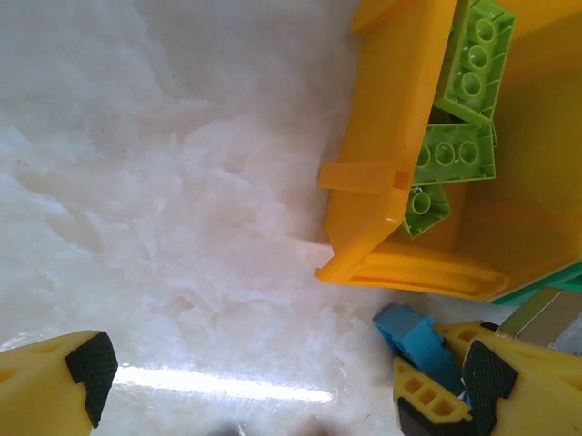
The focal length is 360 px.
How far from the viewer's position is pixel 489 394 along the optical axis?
0.084 meters

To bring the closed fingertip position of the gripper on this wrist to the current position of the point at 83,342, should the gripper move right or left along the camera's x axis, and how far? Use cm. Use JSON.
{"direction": "left", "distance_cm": 4.8}

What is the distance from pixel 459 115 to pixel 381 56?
0.054 meters

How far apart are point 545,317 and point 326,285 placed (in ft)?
0.370

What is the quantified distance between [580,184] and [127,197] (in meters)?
0.229

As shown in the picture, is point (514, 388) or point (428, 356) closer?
point (514, 388)

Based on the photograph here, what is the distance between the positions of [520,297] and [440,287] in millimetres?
52

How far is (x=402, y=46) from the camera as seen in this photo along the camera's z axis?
0.521 ft

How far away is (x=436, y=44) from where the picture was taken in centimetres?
13.7

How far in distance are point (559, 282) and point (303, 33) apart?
0.196 metres

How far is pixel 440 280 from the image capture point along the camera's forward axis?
20.3cm

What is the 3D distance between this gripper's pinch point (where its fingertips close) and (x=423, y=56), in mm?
119

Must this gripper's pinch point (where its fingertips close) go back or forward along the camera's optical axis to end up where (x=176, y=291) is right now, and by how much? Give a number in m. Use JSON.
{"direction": "forward", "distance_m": 0.102}

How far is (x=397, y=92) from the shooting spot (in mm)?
157

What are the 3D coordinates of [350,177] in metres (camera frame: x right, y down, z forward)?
(0.031, -0.021, 0.171)

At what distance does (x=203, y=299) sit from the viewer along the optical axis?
0.200 metres

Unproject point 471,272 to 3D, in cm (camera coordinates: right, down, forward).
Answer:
(10.5, 2.9, 20.0)

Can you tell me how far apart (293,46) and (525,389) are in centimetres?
18.8

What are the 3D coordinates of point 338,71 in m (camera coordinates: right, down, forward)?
(0.031, -0.088, 0.208)

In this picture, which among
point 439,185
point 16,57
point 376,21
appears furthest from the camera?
point 439,185

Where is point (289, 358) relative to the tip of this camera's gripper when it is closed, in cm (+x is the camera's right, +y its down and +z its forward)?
(0.2, 5.1, 12.8)

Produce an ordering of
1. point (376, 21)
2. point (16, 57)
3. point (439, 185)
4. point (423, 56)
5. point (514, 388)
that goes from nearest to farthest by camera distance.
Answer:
point (514, 388) → point (423, 56) → point (16, 57) → point (376, 21) → point (439, 185)

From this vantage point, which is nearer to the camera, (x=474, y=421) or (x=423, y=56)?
(x=423, y=56)

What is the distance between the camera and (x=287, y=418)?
8.90 inches

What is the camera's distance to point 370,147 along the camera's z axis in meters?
0.174

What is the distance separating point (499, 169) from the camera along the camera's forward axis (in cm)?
22.3
